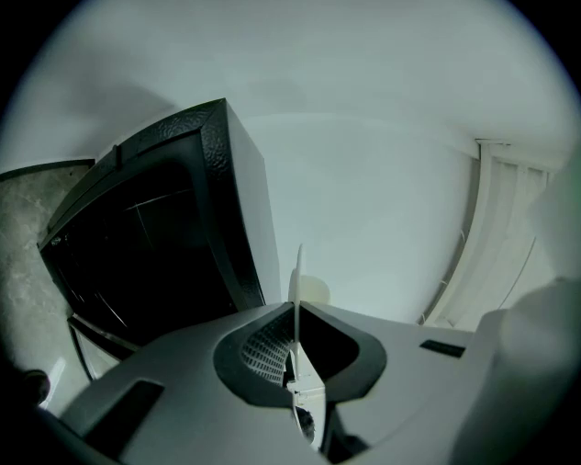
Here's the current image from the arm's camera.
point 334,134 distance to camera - 0.50 m
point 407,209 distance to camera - 0.67 m
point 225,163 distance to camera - 0.08 m
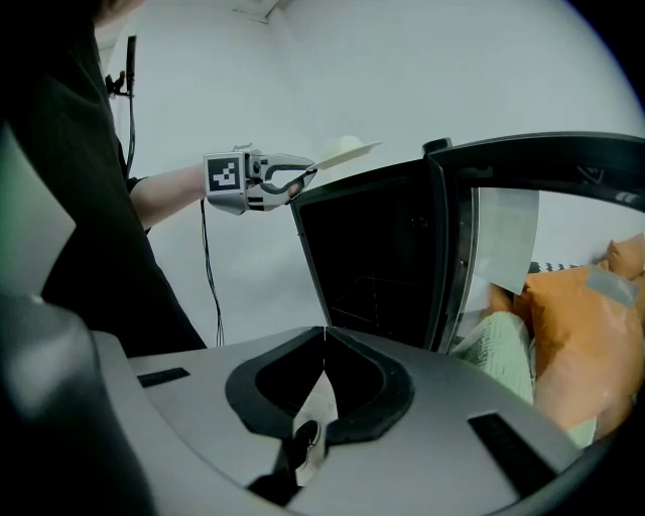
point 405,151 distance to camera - 0.54 m
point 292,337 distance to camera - 0.09 m
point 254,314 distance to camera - 0.68 m
